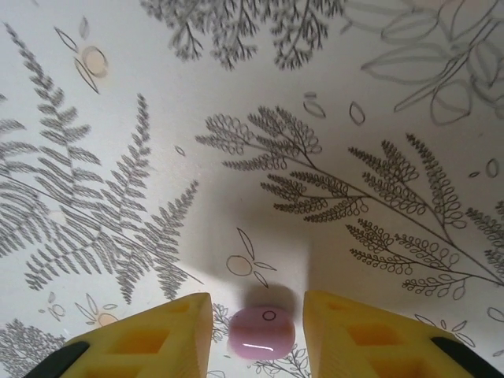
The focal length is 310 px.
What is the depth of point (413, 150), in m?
0.075
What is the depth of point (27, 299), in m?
0.131
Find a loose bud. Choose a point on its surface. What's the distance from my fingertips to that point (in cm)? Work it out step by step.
Where the fingertips would meet: pixel (258, 305), depth ≈ 9.3 cm
Loose bud: pixel (261, 334), depth ≈ 9.4 cm
Forward = object depth - fingertip depth = 9.4 - 9.3 = 0.1 cm
Right of the fingertips ≈ 0.1 cm
Down from the fingertips ≈ 0.9 cm
Total distance = sqrt(forward^2 + right^2 + down^2) = sqrt(0.1^2 + 0.1^2 + 0.9^2) = 0.9 cm
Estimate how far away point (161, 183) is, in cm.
9.5
